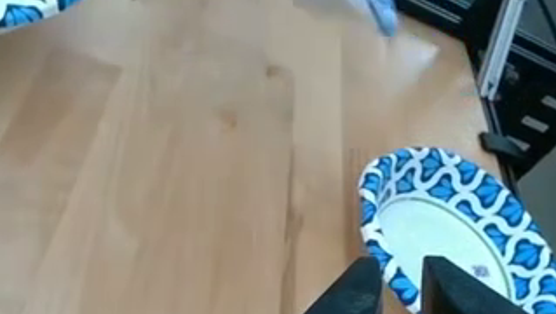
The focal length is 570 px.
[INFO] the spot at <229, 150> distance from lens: 430 millimetres
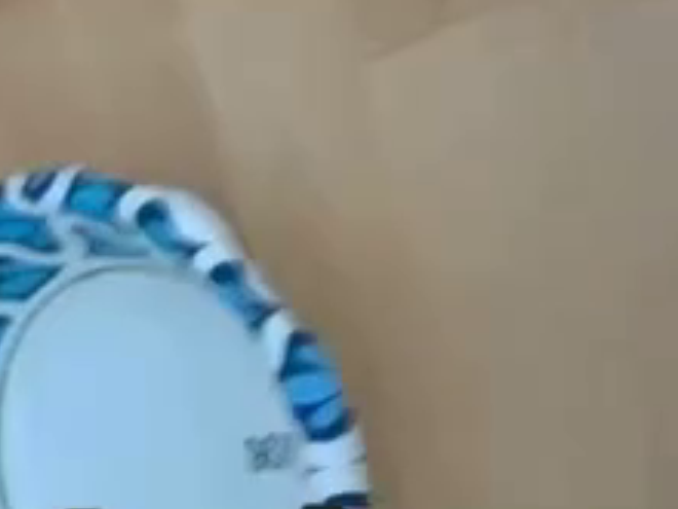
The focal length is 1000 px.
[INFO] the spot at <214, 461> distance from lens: 297 millimetres
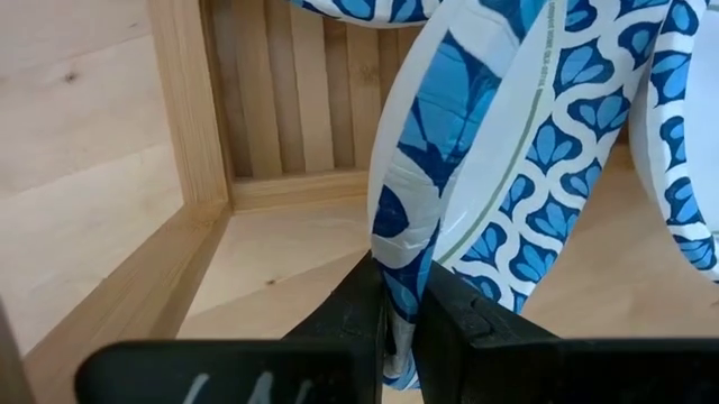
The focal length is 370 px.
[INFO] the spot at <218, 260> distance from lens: 196 millimetres
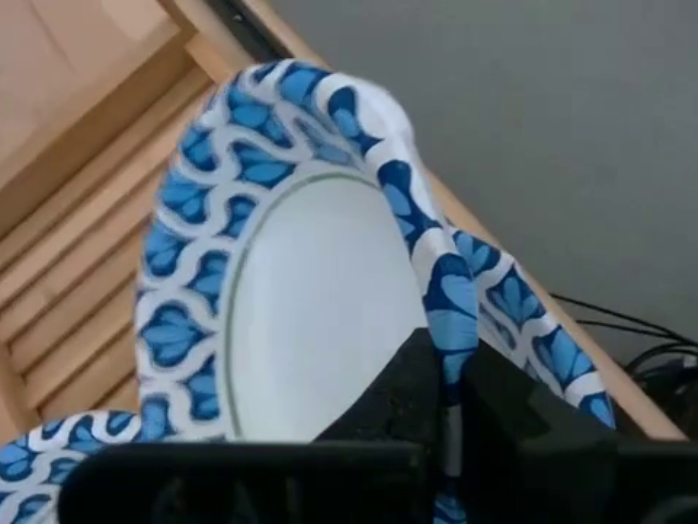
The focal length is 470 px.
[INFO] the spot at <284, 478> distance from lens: 35 millimetres
